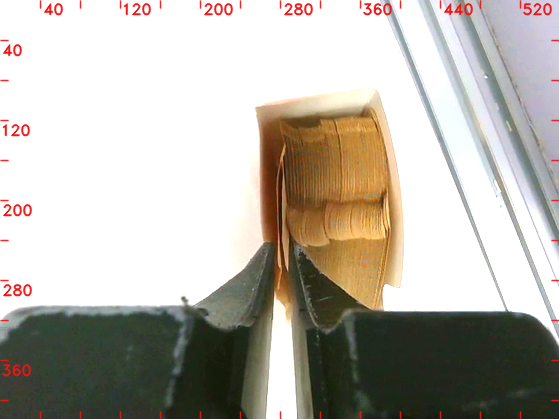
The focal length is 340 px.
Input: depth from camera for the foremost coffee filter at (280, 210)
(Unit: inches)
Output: 6 inches.
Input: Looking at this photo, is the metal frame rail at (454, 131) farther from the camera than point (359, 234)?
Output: Yep.
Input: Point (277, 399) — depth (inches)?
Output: 10 inches.
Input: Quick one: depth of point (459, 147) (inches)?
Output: 11 inches.
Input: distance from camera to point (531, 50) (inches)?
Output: 10 inches.
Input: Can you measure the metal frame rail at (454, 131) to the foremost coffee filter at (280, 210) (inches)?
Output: 7 inches.
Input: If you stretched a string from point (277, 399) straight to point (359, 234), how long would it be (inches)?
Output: 7 inches.
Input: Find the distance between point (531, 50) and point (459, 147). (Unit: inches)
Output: 3 inches.
